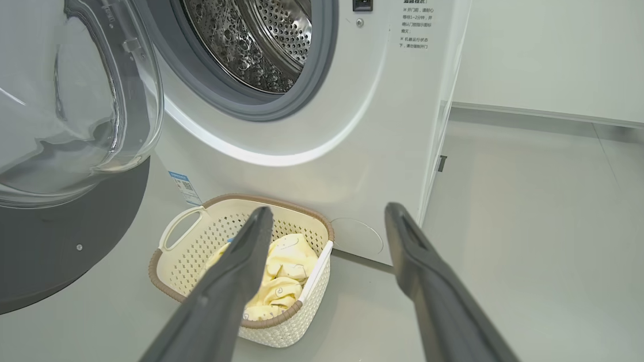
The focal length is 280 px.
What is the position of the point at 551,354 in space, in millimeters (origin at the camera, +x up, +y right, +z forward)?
(-264, 348, 415)

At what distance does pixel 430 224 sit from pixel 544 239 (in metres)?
0.226

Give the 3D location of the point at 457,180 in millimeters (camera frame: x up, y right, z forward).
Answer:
(2, 353, 736)

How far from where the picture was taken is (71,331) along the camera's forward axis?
53.1cm

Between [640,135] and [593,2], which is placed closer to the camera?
[593,2]

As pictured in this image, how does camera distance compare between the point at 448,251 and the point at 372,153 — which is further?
the point at 448,251

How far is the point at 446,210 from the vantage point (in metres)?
0.661

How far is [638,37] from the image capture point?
0.624 meters

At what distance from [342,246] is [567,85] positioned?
775 mm

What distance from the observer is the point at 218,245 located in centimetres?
58.5

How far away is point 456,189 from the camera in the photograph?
2.328 ft

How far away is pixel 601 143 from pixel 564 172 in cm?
20.9

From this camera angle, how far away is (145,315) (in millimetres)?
539

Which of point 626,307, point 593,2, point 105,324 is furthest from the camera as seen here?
point 593,2

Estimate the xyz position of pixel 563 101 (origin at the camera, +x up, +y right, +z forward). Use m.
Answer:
(0.228, 0.688, 0.779)

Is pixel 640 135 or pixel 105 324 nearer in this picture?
pixel 105 324

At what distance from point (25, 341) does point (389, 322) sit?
67.9 cm

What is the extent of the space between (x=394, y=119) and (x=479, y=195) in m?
0.469

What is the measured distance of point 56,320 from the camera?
550 millimetres

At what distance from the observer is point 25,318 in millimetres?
560

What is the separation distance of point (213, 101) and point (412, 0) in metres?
0.348

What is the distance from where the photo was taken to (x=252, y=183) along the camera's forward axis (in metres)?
0.550

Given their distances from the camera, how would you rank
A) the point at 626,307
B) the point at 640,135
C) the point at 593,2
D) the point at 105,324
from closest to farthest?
the point at 626,307, the point at 105,324, the point at 593,2, the point at 640,135
